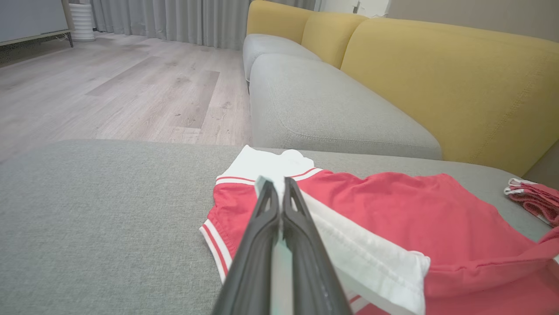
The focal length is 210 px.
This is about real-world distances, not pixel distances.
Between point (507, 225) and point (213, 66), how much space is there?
2.458m

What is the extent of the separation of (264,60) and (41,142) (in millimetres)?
1102

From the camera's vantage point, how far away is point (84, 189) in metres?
0.239

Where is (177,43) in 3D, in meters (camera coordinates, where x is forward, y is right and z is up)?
(2.900, -1.407, 1.710)

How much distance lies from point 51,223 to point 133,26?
12.534ft

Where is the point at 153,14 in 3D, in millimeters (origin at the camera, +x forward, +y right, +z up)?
(2831, -1726, 2100)

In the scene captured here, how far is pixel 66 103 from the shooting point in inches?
43.91

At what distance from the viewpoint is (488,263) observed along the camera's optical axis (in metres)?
0.188

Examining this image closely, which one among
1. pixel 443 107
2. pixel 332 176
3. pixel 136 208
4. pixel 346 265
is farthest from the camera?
pixel 443 107

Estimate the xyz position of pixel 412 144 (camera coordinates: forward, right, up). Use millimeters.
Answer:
(616, 391, 65)

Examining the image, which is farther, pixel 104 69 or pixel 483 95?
pixel 104 69

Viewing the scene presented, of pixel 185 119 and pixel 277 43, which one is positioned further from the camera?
pixel 277 43

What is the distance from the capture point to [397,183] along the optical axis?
0.316 m

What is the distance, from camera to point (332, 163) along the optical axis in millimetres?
373

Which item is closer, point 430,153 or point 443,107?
point 430,153

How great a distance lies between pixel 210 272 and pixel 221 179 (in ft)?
0.370

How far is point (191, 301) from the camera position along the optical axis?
0.165 m

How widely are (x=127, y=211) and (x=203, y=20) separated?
11.686 feet

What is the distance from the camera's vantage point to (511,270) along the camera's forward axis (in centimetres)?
19.0

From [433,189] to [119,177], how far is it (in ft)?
1.493

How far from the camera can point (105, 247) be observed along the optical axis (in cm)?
18.7

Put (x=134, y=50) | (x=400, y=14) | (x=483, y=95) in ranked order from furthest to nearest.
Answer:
1. (x=134, y=50)
2. (x=400, y=14)
3. (x=483, y=95)

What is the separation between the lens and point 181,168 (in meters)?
0.296
